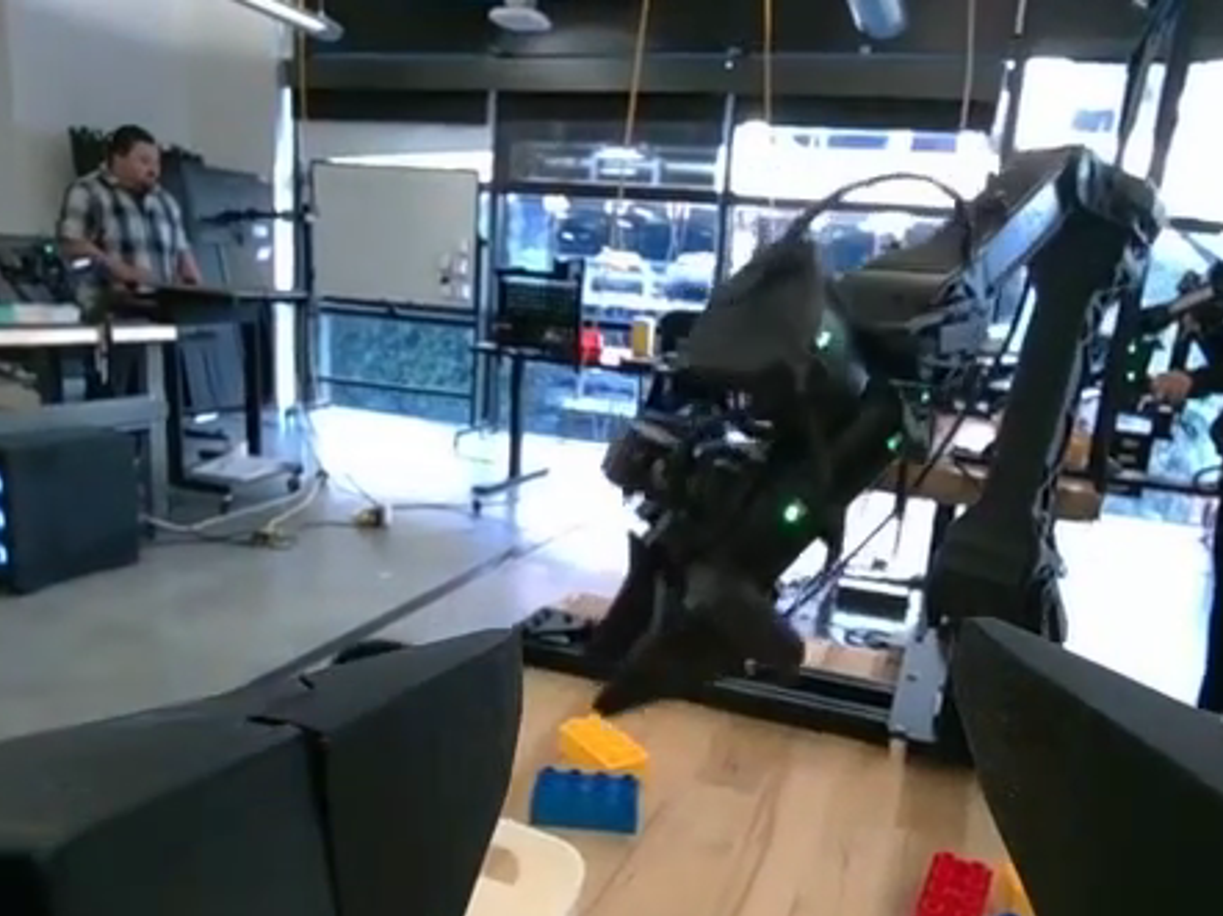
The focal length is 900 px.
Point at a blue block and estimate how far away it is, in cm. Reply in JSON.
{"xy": [585, 801], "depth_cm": 53.7}
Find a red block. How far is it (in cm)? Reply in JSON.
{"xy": [955, 889], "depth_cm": 47.6}
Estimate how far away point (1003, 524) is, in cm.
60.7
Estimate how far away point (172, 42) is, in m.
4.324
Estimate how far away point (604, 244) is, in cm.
457.9
